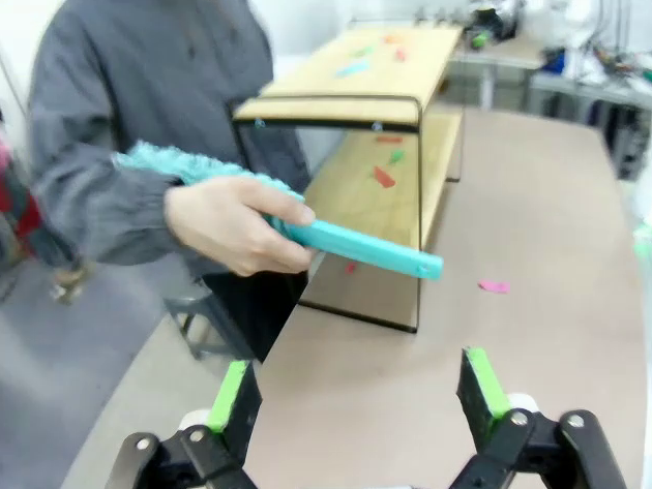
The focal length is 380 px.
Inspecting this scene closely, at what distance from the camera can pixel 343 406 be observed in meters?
0.481

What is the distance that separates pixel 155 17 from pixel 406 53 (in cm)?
37.0

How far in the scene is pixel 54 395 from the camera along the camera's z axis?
4.724ft

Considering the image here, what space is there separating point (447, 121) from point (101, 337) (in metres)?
1.829

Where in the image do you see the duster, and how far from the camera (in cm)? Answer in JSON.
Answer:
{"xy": [349, 246], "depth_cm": 31.7}

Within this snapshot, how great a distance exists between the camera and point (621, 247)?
574 mm

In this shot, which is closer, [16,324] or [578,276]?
[578,276]

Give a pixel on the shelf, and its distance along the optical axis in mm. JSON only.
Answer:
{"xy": [349, 199], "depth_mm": 535}

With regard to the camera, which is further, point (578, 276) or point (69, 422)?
point (69, 422)

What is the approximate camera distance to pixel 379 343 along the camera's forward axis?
0.543 meters

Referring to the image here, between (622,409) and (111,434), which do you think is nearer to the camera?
(622,409)

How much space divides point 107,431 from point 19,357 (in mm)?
925

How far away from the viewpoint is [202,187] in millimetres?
305

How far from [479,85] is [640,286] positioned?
3.397m

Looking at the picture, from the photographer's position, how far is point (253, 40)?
60.5 centimetres

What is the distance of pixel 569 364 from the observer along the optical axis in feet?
1.481

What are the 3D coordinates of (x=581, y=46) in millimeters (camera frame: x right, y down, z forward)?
(1352, -1072, 1474)

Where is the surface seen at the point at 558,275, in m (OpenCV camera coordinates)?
(0.401, 0.052, 0.564)

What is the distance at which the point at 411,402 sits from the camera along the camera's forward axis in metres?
0.469
